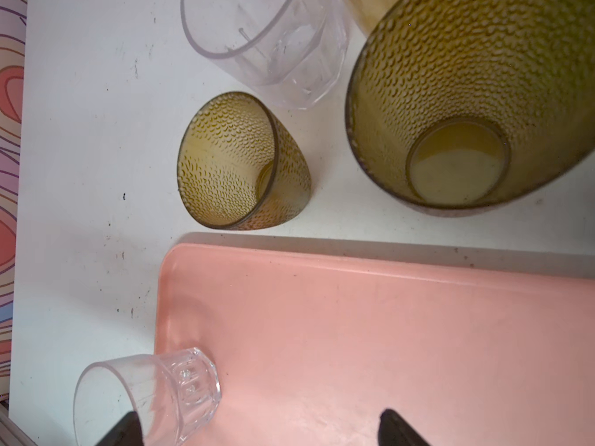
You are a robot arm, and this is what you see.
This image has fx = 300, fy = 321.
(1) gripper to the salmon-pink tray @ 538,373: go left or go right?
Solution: Right.
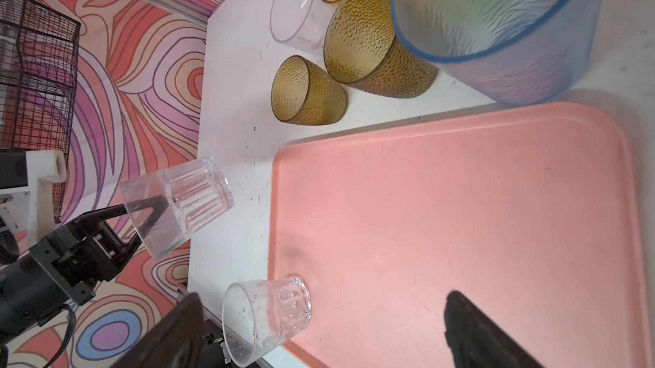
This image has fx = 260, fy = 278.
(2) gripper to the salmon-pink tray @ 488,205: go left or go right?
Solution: Right.
